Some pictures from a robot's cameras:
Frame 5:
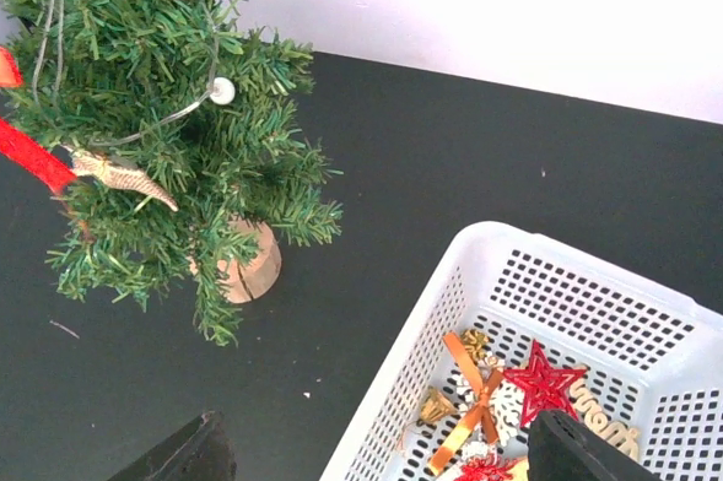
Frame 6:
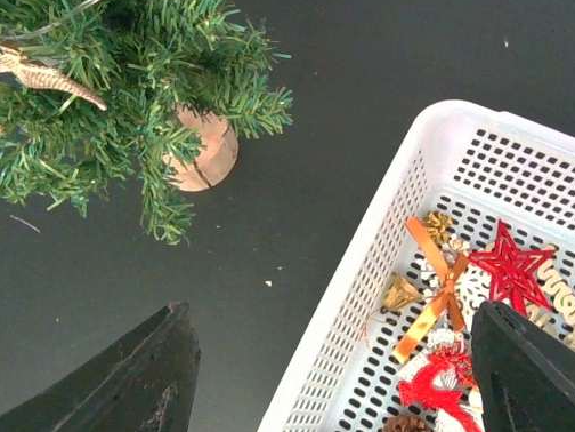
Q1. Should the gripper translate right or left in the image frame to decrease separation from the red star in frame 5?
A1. right

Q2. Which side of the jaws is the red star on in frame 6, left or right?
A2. right

